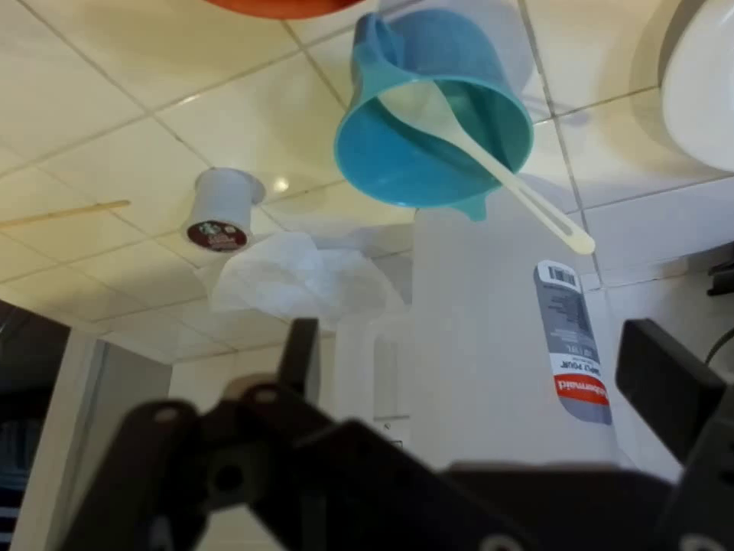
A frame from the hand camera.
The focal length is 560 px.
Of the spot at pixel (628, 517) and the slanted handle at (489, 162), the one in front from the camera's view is the spot at pixel (628, 517).
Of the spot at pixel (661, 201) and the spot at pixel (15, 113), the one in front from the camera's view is the spot at pixel (15, 113).
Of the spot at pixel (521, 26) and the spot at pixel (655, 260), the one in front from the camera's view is the spot at pixel (521, 26).
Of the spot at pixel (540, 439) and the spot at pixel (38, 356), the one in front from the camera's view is the spot at pixel (540, 439).
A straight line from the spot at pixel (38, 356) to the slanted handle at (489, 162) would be 356 cm long.
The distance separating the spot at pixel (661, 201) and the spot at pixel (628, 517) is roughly 39 cm.
